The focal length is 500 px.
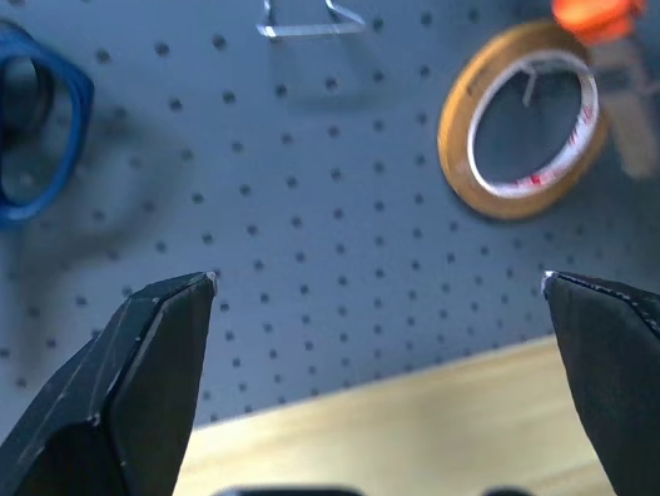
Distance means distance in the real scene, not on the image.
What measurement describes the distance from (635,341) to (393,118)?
199 mm

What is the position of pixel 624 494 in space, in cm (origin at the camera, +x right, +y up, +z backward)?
(4.7, -4.0, -7.8)

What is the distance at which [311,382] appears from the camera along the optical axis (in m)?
0.353

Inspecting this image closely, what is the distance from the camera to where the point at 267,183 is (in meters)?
0.259

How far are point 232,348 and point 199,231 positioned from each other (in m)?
0.091

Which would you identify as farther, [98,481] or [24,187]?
[24,187]

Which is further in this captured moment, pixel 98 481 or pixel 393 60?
pixel 393 60

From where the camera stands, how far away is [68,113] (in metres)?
0.213

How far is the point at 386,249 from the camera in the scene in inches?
11.94

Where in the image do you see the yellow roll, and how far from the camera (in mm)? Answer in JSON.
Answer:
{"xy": [522, 117], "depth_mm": 272}

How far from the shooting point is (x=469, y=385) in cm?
36.1

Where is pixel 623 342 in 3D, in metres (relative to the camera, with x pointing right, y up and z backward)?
(0.047, -0.015, -0.078)

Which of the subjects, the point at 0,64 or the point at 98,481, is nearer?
the point at 98,481

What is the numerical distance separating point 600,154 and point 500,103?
0.086m

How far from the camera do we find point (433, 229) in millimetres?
303

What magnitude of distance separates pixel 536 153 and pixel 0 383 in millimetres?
340

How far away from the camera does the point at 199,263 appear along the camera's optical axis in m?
0.275

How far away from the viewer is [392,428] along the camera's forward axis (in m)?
0.336
